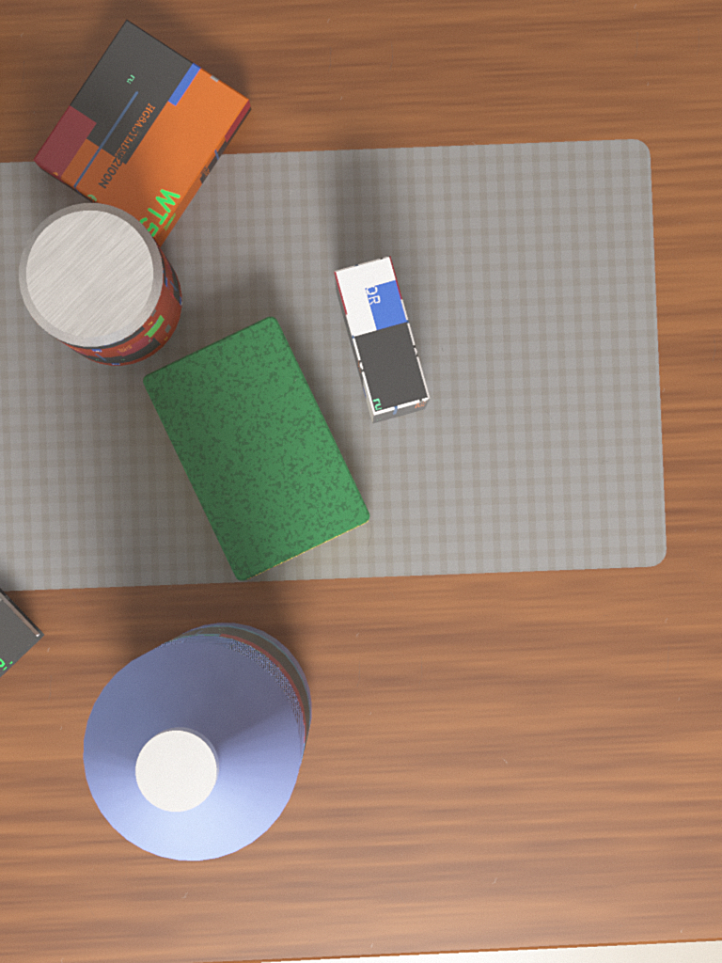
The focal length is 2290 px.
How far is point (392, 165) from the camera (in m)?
1.17
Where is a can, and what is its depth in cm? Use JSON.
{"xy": [101, 284], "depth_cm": 104.3}
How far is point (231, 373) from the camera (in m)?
1.12
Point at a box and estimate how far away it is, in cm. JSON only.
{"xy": [381, 339], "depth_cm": 107.7}
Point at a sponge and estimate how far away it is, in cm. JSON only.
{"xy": [256, 449], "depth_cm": 112.3}
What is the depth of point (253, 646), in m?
1.01
